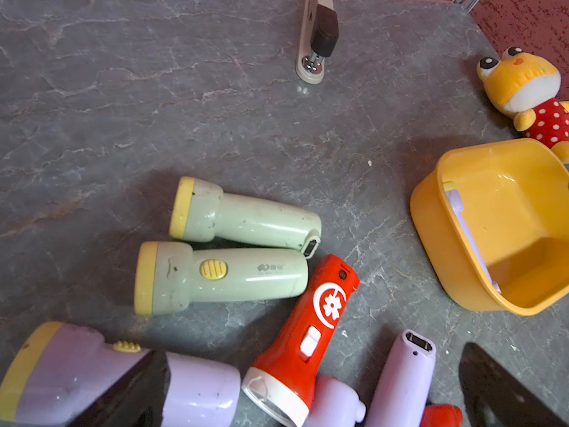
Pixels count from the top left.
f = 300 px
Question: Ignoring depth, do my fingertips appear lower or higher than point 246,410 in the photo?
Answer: higher

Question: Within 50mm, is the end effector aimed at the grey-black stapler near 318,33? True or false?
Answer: false

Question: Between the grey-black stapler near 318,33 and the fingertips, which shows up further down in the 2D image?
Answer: the fingertips

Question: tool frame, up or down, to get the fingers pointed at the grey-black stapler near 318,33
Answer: up

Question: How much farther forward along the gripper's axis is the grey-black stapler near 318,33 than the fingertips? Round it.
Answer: about 31cm

